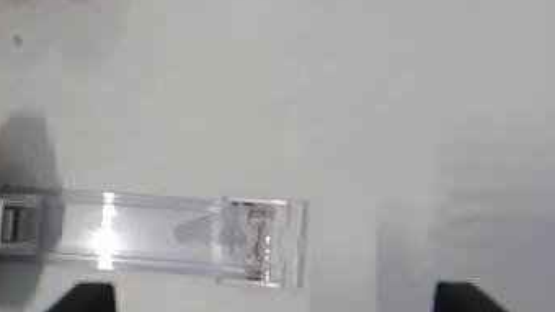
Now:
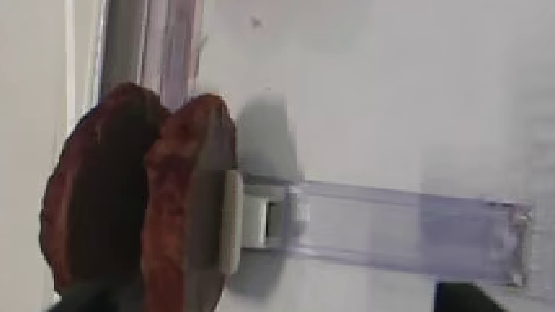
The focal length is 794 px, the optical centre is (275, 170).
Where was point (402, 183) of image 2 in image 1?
[155, 190]
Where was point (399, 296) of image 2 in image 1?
[152, 298]
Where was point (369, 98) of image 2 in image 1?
[125, 110]
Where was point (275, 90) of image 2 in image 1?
[35, 104]
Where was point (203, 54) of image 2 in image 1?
out of view
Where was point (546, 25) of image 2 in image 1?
[283, 42]
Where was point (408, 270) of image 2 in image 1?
[162, 272]
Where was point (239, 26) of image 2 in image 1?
[1, 43]
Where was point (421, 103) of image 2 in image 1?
[173, 114]
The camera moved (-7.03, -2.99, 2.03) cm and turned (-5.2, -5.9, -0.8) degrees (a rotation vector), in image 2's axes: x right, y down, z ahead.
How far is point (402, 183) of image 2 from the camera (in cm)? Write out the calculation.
Match in image 1: (155, 190)
Lens distortion: small
With the camera's turn undone = (155, 190) rotated by (5.2, 5.9, 0.8) degrees = (238, 117)
Disparity in x = 238 - 402 = -164 px
Pixels from centre = 238 - 275 = -37 px
Depth = (focal length * move right - pixels from centre * move ahead) / disparity = (794 * (-7.03) - (-37) * 2.03) / (-164) = (-5581.82 - (-75.11)) / (-164) = -5506.71 / (-164) = 33.6 cm
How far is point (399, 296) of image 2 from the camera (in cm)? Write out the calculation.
Match in image 1: (152, 298)
Lens distortion: small
With the camera's turn undone = (152, 298) rotated by (5.2, 5.9, 0.8) degrees = (234, 223)
Disparity in x = 234 - 399 = -165 px
Pixels from centre = 234 - 275 = -41 px
Depth = (focal length * move right - pixels from centre * move ahead) / disparity = (794 * (-7.03) - (-41) * 2.03) / (-165) = (-5581.82 - (-83.23)) / (-165) = -5498.59 / (-165) = 33.3 cm
